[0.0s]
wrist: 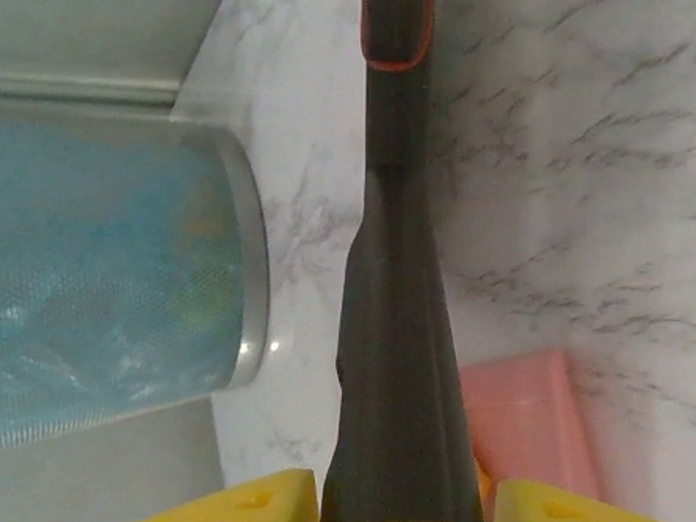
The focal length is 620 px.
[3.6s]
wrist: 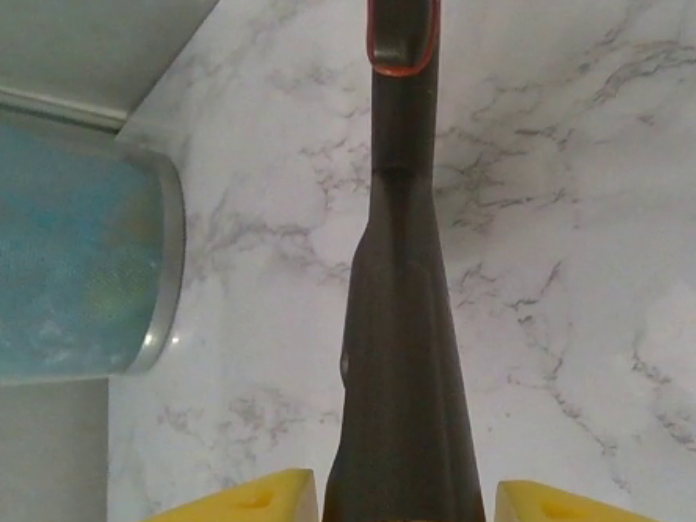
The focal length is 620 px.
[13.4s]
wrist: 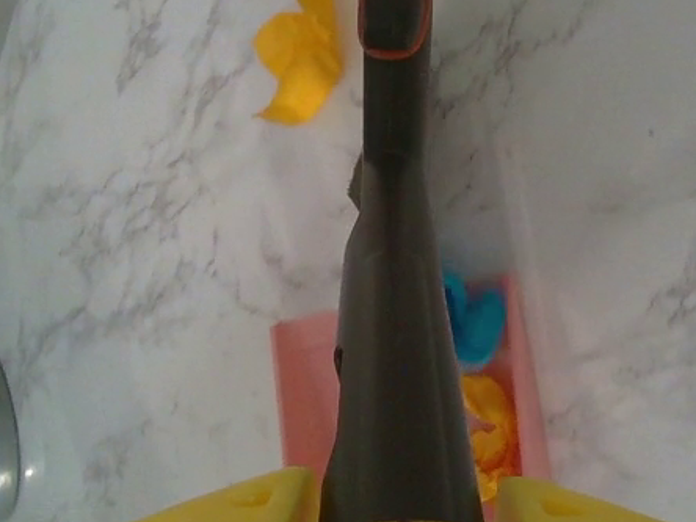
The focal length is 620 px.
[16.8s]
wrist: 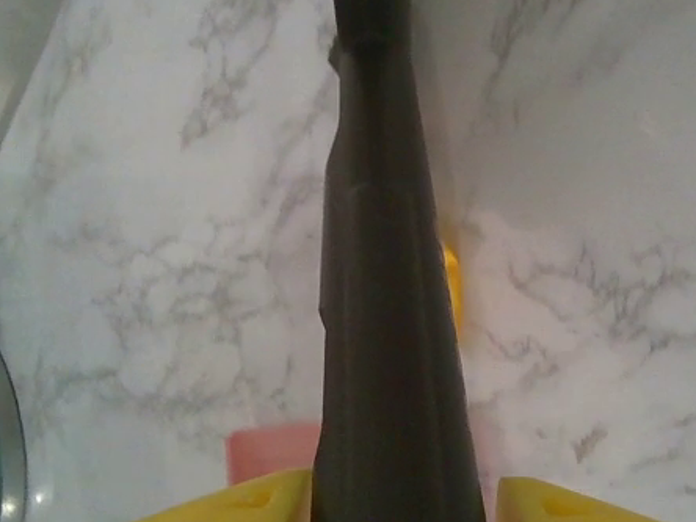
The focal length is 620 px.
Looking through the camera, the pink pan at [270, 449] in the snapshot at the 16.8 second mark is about 31.1 centimetres away.
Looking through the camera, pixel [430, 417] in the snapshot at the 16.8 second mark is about 8.2 centimetres away.
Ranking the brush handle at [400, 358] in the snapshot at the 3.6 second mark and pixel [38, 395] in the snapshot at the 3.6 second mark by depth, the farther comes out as pixel [38, 395] in the snapshot at the 3.6 second mark.
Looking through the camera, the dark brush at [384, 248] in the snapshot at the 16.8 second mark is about 10.1 centimetres away.
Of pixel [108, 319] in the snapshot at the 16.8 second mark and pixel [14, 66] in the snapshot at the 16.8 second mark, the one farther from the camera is pixel [14, 66] in the snapshot at the 16.8 second mark.
